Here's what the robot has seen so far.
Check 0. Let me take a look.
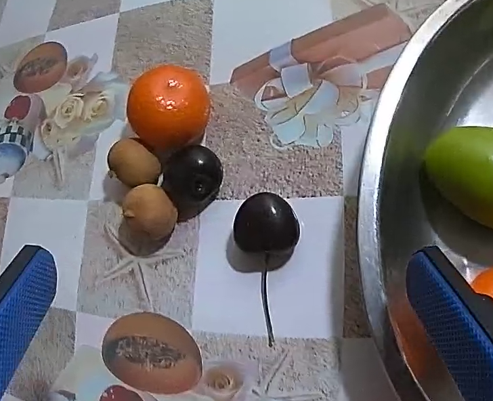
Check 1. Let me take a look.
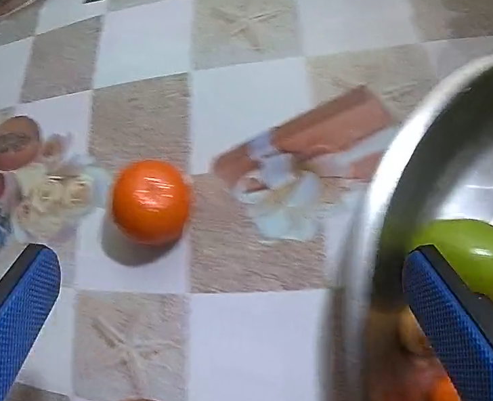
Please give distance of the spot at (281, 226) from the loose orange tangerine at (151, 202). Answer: 0.06 m
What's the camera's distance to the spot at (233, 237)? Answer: 0.20 m
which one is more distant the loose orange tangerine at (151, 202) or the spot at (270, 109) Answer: the spot at (270, 109)
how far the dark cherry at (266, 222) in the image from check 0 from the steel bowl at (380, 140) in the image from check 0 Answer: 0.05 m
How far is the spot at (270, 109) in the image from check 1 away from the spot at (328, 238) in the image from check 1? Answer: 0.07 m
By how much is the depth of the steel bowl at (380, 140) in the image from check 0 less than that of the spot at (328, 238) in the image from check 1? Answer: 0.04 m
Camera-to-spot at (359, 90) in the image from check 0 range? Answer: 0.19 m
